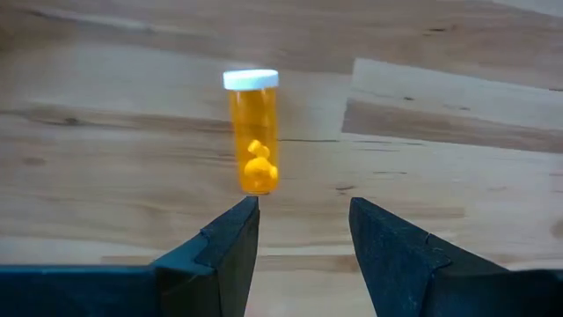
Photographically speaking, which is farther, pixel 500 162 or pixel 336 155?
pixel 500 162

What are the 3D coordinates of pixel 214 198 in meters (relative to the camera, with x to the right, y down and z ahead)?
(-0.045, 0.024, 0.184)

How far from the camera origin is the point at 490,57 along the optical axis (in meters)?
0.187

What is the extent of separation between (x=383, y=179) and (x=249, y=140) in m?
0.103

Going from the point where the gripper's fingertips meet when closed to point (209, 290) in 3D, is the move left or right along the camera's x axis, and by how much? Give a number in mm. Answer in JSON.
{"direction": "left", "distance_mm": 24}

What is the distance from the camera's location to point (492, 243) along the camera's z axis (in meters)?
0.236

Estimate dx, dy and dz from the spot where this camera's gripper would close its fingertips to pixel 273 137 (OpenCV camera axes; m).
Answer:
(-0.016, -0.032, 0.050)

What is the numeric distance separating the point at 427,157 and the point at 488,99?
5.7 centimetres

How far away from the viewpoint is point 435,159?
0.665 feet

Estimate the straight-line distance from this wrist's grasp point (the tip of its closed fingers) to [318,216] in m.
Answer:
0.094

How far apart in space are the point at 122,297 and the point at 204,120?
143 millimetres

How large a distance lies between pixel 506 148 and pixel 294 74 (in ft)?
0.558

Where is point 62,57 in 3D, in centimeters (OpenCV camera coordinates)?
(-11.4, -5.3, 14.5)

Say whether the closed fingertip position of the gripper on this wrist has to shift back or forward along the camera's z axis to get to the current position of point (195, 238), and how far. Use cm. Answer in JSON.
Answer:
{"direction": "back", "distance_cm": 3.8}

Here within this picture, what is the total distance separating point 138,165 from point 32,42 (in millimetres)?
78

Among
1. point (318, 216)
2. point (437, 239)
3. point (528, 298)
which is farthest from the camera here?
point (318, 216)

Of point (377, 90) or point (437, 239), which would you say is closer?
point (437, 239)

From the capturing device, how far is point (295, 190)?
0.631 ft

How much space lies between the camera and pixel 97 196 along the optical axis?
0.563ft

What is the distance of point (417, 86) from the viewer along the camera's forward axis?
0.185 metres

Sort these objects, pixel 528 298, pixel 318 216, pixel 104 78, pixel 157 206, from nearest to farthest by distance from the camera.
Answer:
pixel 528 298 → pixel 104 78 → pixel 157 206 → pixel 318 216

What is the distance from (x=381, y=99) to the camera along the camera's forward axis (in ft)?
0.600

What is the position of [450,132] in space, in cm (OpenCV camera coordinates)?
(11.7, -2.0, 19.8)

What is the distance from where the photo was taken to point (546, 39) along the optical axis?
7.46 inches

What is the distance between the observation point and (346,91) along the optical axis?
0.178m

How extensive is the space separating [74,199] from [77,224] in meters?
0.017
